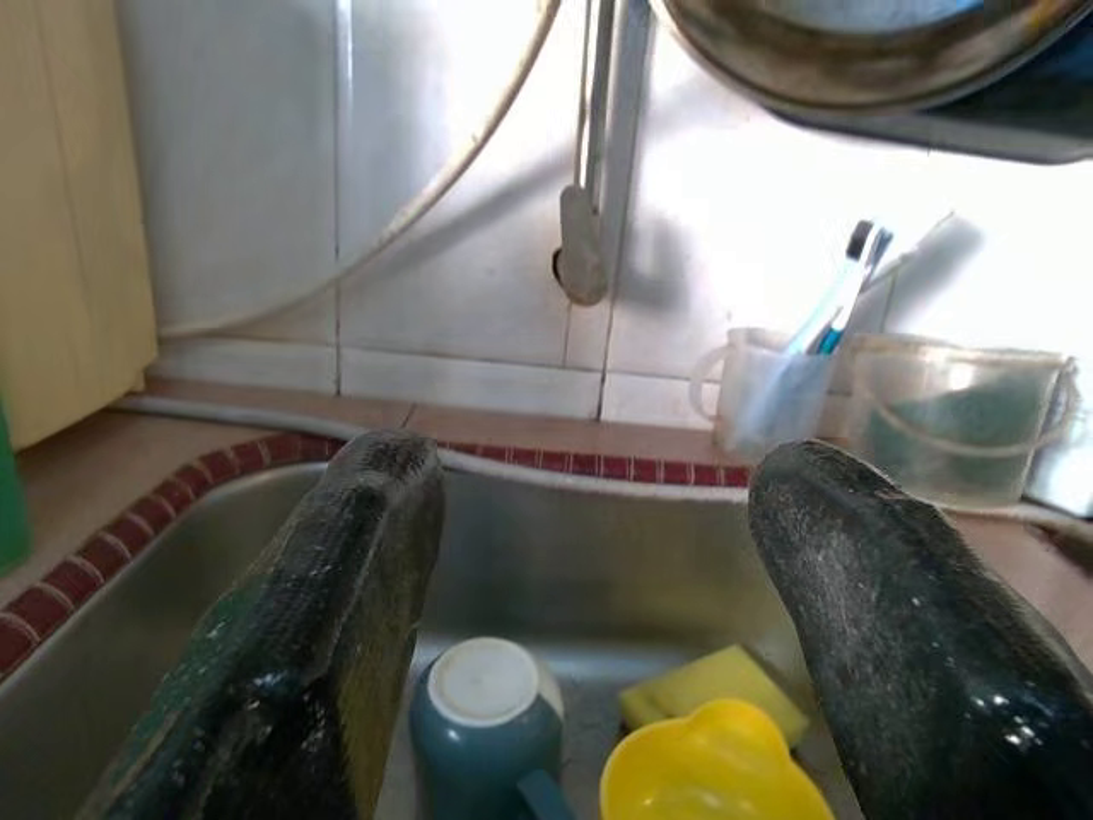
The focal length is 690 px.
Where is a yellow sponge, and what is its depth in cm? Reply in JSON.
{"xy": [711, 685], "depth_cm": 43.6}
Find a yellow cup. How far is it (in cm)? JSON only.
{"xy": [718, 779], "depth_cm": 35.5}
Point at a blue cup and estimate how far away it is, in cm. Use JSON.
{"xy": [484, 709], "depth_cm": 32.5}
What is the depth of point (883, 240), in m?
0.388
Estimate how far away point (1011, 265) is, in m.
0.469
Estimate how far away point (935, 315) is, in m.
0.483
